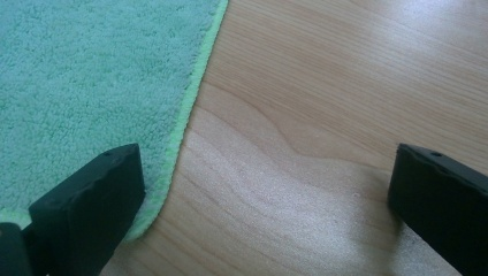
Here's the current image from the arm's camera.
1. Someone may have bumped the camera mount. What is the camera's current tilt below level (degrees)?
64
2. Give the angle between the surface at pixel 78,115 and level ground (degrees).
1
